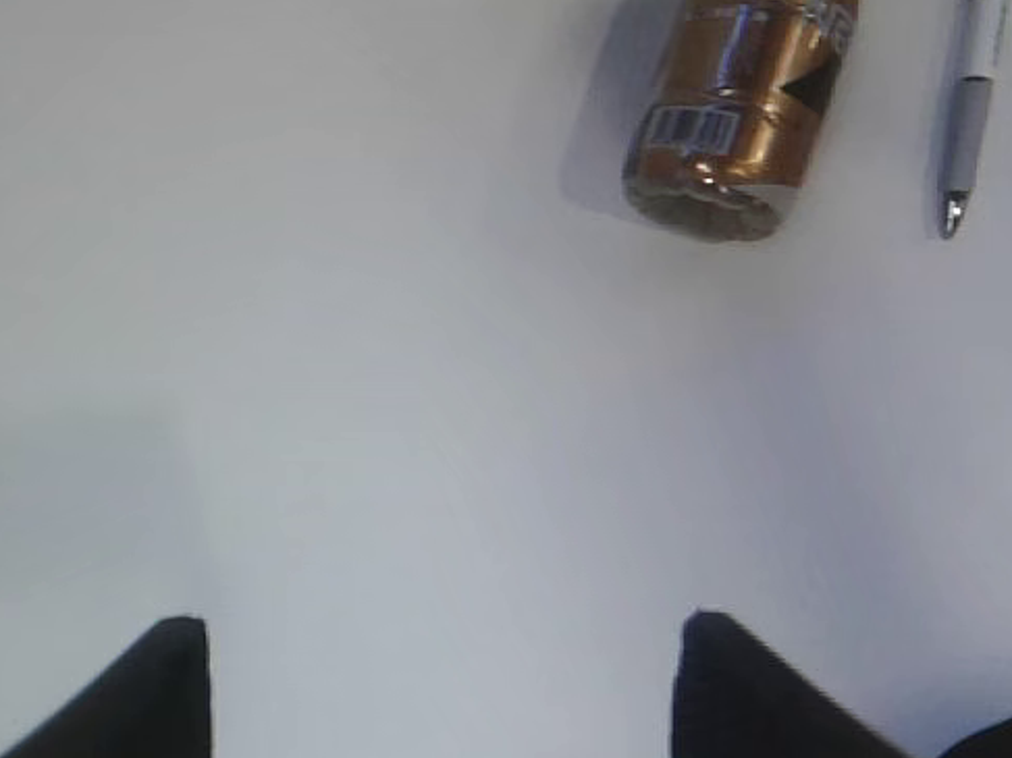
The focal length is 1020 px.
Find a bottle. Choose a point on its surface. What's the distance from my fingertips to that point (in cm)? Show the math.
Where the fingertips would meet: at (440, 688), depth: about 12.0 cm
Bottle: at (722, 150), depth: about 32.0 cm
Ahead = object depth - fingertip depth = 32.0 - 12.0 = 20.0 cm
Right of the fingertips: about 9.1 cm
Down from the fingertips: about -11.5 cm
Total distance = sqrt(ahead^2 + right^2 + down^2) = sqrt(20.0^2 + 9.1^2 + (-11.5)^2) = 24.8 cm
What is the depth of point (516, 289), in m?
0.387
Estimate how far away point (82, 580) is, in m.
0.413
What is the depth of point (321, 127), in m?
0.402
